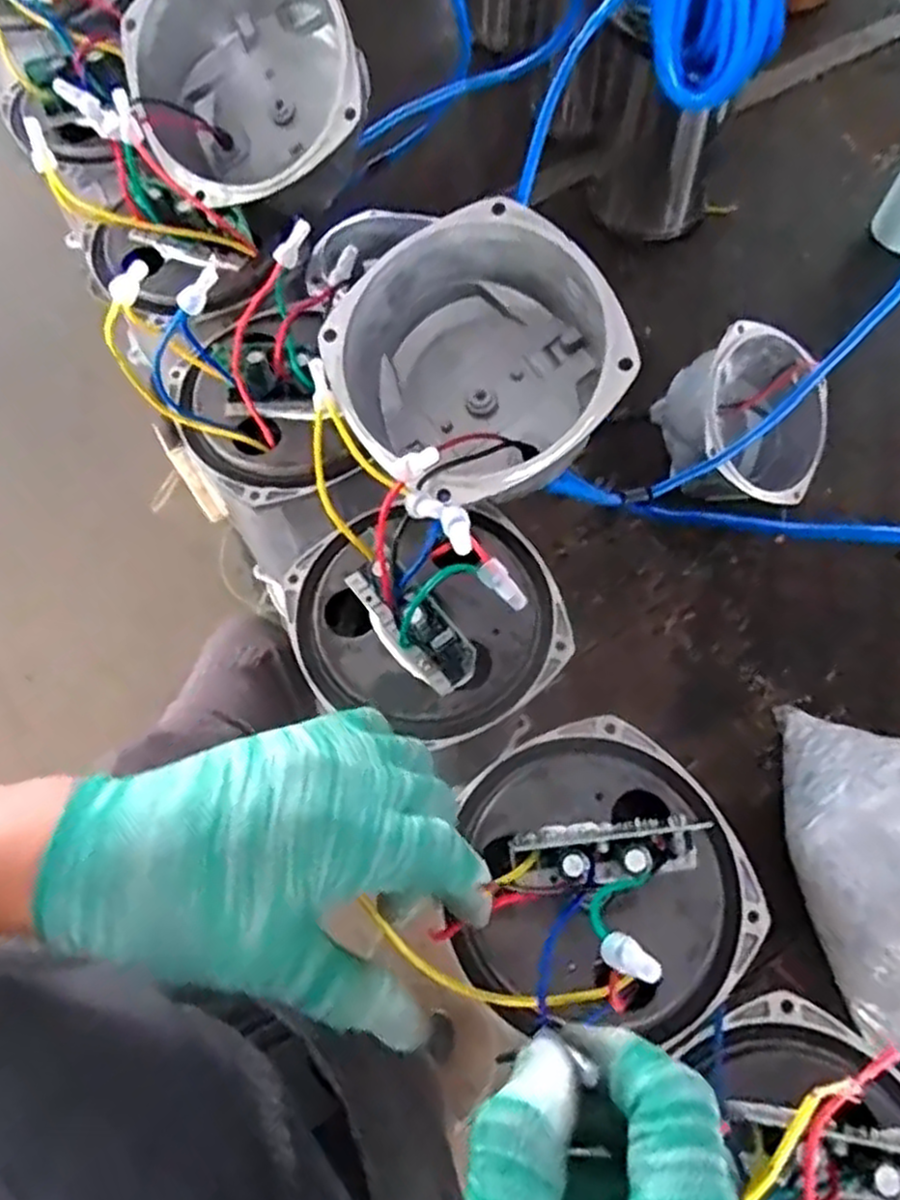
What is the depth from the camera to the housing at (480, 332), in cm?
38.7
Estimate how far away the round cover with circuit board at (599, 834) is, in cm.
32.5
